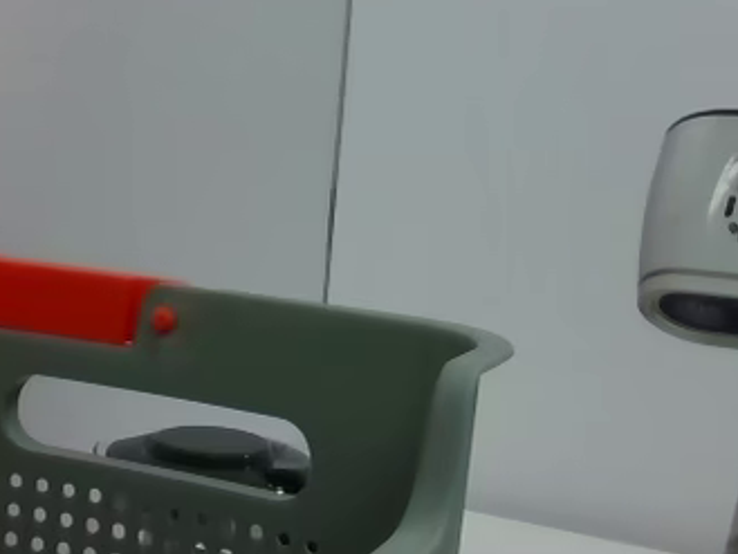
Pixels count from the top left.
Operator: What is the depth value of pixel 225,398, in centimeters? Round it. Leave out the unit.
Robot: 43
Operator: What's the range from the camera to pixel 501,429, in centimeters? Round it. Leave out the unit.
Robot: 88
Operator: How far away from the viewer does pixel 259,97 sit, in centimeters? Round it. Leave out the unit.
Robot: 91
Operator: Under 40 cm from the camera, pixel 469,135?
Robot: no
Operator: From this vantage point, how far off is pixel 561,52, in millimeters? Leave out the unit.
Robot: 852
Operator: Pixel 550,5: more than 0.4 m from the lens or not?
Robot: yes
